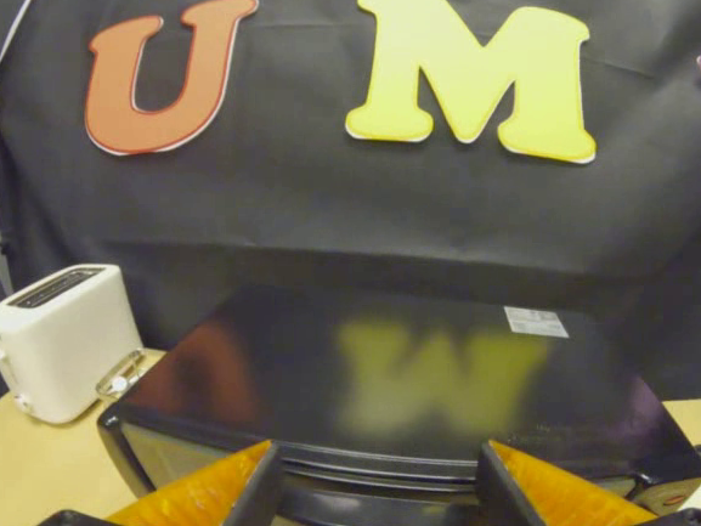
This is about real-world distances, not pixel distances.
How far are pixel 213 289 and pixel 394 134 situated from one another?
361 millimetres

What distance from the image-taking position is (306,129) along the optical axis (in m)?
0.51

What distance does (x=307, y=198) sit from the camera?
1.729 feet

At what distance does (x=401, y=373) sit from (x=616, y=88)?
1.900 ft

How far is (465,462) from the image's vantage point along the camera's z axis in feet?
0.46

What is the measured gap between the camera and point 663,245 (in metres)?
0.47

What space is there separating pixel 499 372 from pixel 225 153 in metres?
0.48

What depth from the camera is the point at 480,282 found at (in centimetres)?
52.0

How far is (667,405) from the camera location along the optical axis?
40.3cm

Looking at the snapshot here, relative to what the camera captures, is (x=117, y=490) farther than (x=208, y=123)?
No

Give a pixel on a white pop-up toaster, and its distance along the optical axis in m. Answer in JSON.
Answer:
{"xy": [62, 338], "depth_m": 0.357}

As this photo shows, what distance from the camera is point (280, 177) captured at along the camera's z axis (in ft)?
1.72

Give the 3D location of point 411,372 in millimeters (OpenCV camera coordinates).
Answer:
(34, 70, 211)

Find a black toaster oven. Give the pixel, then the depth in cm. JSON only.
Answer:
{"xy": [431, 373], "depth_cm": 21.0}

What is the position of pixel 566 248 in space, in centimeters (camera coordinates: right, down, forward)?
(30.4, -3.1, 49.6)

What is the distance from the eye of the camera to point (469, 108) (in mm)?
482

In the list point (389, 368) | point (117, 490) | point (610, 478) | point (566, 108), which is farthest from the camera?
point (566, 108)

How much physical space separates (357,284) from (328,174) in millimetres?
178

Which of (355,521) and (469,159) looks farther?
(469,159)
